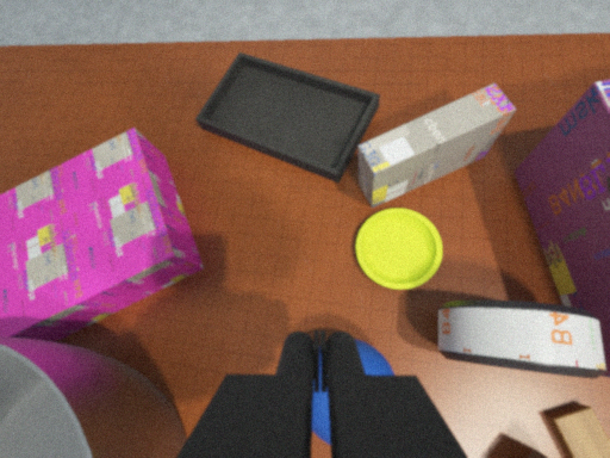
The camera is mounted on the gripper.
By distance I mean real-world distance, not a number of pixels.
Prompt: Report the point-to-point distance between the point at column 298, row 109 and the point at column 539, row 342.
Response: 10.8 inches.

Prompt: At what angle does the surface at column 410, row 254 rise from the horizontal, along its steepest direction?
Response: 0 degrees.

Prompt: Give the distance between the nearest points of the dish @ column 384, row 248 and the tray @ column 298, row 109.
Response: 1.9 inches.

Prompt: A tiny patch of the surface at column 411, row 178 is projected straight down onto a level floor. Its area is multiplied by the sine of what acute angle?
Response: 0 degrees.

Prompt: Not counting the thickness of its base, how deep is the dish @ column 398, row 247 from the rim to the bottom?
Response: 0.3 inches.

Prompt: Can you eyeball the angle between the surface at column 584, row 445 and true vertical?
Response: 90 degrees.

